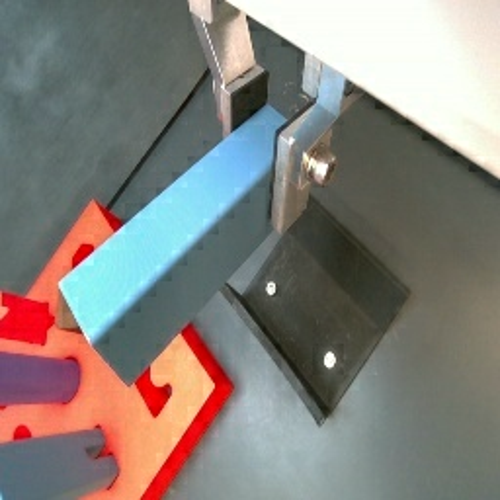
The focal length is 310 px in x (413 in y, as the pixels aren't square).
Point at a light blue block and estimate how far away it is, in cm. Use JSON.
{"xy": [129, 299], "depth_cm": 10.8}
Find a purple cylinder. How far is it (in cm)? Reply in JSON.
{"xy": [24, 379], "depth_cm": 25.6}
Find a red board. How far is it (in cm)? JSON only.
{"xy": [151, 428], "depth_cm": 27.2}
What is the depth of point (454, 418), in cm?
24.7
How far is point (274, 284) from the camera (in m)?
0.306
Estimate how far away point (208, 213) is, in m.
0.124
